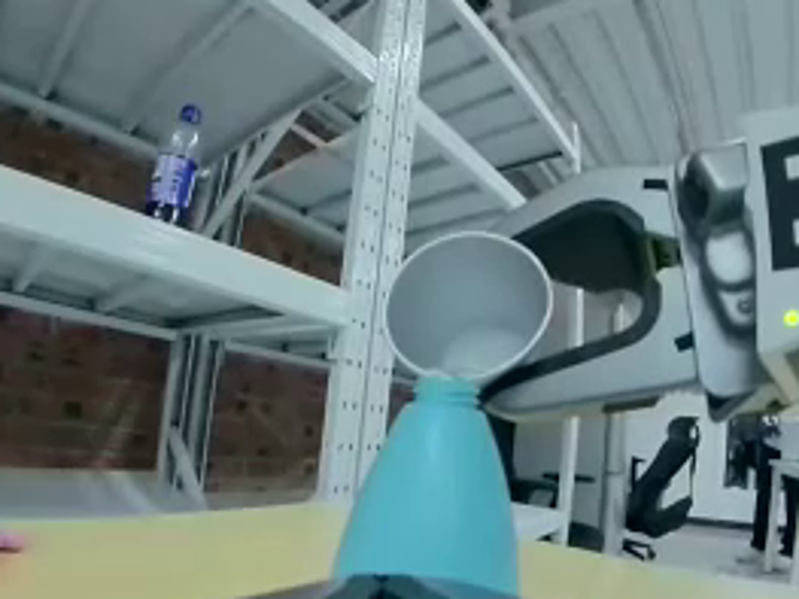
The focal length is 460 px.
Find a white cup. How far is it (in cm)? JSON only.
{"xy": [472, 296], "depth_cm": 22.0}
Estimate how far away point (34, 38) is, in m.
0.622
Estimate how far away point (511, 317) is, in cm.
21.5
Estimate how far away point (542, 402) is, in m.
0.191
